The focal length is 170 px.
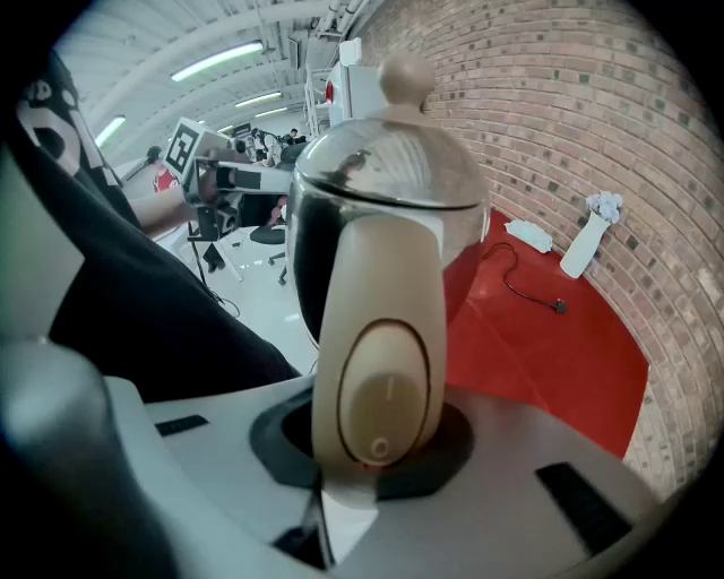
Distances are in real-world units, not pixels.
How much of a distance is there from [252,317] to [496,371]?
153.4cm

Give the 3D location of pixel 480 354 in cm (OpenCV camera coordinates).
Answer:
(22.8, 13.8, 28.1)

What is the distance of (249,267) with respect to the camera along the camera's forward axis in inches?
65.97

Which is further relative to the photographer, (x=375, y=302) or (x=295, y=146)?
(x=295, y=146)

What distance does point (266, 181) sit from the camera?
15.9cm

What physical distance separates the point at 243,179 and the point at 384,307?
0.685 ft

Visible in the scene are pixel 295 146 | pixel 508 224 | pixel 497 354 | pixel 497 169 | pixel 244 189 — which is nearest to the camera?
pixel 244 189

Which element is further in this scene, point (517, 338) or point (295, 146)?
point (295, 146)

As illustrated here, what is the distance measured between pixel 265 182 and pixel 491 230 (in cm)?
77.2

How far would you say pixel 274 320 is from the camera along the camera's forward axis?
1.22m

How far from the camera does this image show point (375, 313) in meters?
0.06

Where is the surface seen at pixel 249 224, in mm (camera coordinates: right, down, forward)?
(-170, -89, 219)

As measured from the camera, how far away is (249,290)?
144.9 centimetres

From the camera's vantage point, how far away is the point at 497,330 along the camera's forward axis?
30.8 cm

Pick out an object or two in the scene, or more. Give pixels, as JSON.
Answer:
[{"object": "handle", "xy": [380, 340]}]

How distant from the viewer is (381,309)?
64 mm

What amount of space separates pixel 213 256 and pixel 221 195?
85.91 inches

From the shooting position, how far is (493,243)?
0.52m
